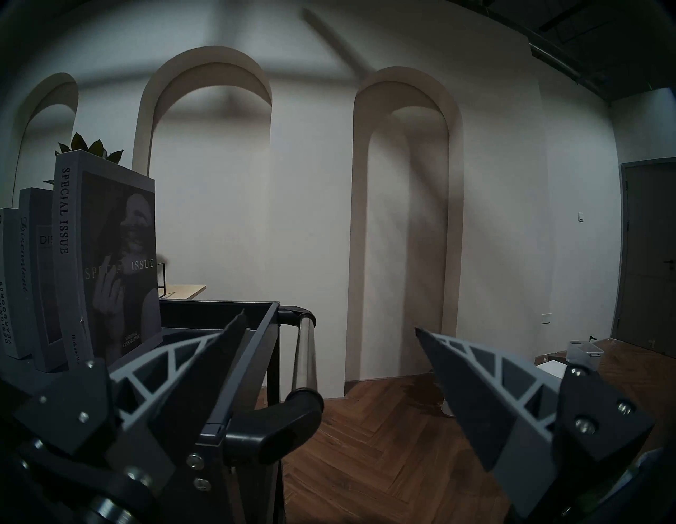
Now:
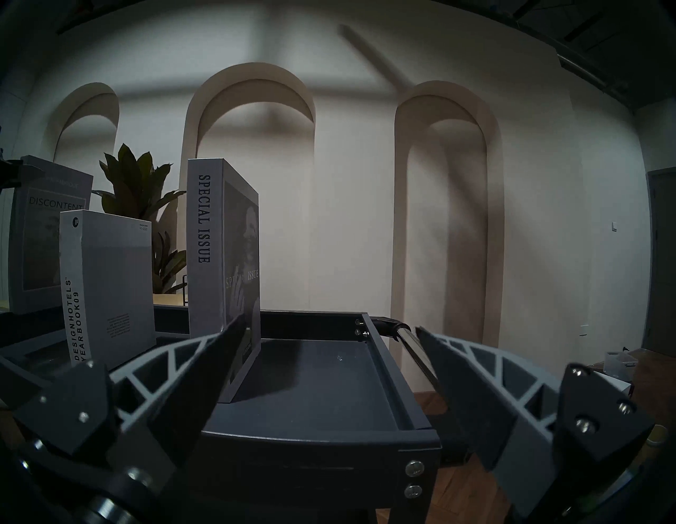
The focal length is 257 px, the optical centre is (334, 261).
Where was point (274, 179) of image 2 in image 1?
[230, 164]
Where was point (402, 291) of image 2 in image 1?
[362, 279]
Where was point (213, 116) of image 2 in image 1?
[170, 100]
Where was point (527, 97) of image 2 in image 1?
[493, 85]
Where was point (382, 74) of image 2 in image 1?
[342, 58]
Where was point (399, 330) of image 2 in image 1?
[303, 319]
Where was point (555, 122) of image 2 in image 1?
[521, 111]
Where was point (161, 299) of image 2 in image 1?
hidden
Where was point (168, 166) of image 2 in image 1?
[120, 153]
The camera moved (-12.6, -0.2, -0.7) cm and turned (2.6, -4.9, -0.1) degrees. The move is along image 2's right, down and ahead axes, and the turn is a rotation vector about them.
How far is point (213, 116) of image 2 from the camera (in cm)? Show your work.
Same point in image 1: (170, 100)
Lens distortion: too large to triangulate
Depth by eye ~ 162.1 cm
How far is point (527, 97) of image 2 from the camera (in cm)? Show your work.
Same point in image 1: (493, 85)
Lens distortion: too large to triangulate
Depth by eye ~ 165.0 cm
